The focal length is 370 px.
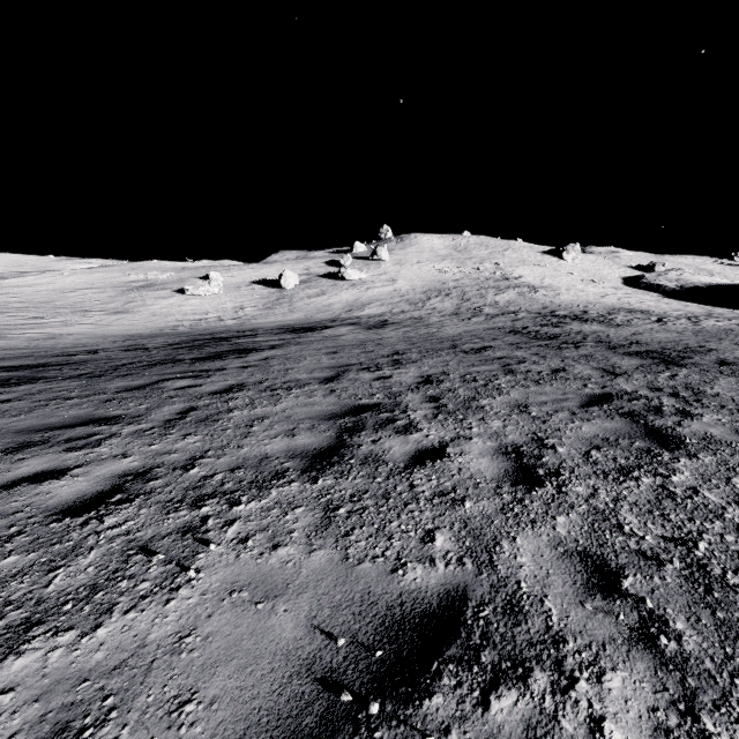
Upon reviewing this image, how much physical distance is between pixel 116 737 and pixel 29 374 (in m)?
11.6

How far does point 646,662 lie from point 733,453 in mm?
3550

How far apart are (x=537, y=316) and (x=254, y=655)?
81.0 feet

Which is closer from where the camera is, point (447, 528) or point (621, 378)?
point (447, 528)

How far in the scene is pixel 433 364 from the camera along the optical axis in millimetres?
9719

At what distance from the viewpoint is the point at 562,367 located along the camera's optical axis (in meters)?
8.82

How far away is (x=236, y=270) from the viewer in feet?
168

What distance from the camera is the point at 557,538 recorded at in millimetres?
2754

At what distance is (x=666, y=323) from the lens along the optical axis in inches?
723

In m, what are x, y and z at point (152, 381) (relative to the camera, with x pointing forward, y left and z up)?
(8.48, 4.97, -0.28)

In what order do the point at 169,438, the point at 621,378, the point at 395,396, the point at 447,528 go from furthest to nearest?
the point at 621,378 > the point at 395,396 > the point at 169,438 > the point at 447,528

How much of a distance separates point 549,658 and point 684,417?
5.01 metres

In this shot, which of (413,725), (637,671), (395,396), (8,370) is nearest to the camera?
(413,725)

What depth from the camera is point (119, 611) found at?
218cm

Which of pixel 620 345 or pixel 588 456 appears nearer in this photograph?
pixel 588 456

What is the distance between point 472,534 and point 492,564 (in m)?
0.33

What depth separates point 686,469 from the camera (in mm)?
3768

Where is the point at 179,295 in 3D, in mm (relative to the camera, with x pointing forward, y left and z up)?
(38344, 19711, 7729)

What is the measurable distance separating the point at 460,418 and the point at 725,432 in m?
3.28

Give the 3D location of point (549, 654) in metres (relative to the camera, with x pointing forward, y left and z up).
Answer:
(1.88, -0.91, -1.45)

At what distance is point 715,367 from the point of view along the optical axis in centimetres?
842

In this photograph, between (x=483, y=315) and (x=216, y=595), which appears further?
(x=483, y=315)

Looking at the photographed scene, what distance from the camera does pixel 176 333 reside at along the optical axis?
24.0 metres
